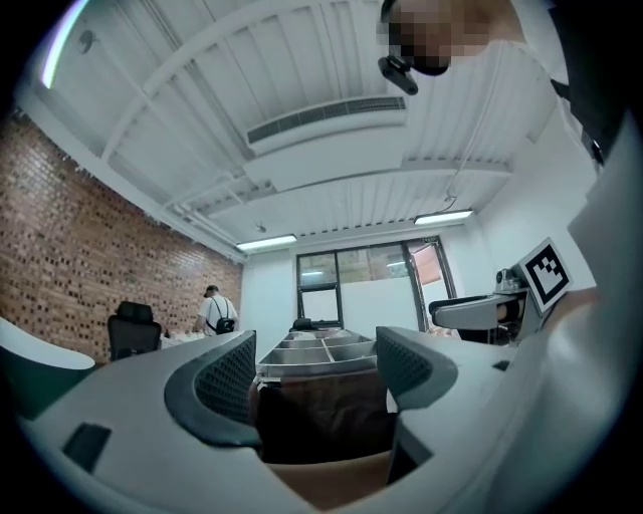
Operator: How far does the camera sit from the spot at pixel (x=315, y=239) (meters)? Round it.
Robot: 3.50 m
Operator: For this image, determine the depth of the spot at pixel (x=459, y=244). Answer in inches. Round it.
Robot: 114 in
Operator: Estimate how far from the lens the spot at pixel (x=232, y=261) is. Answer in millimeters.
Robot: 3463 mm
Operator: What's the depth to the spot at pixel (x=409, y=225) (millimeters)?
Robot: 3140 mm
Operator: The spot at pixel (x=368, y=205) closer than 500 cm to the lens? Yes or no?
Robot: yes
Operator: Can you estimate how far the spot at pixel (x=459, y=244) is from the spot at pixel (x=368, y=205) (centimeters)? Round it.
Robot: 260 cm
